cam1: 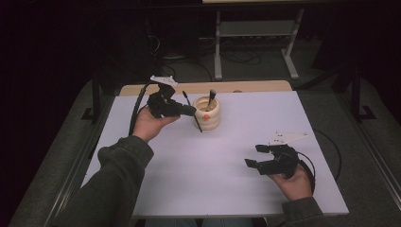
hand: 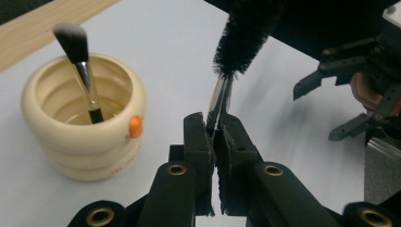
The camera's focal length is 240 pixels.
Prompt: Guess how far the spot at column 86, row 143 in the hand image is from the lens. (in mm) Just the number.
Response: 179

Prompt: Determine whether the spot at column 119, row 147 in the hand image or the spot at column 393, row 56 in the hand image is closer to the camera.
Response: spot at column 119, row 147 in the hand image

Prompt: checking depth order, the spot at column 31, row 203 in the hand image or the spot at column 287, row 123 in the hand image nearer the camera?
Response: spot at column 31, row 203 in the hand image

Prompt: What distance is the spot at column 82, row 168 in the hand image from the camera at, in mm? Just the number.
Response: 219

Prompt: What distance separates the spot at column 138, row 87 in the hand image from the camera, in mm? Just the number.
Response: 212

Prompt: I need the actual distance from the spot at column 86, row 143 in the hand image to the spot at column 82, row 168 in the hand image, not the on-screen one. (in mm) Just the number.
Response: 55

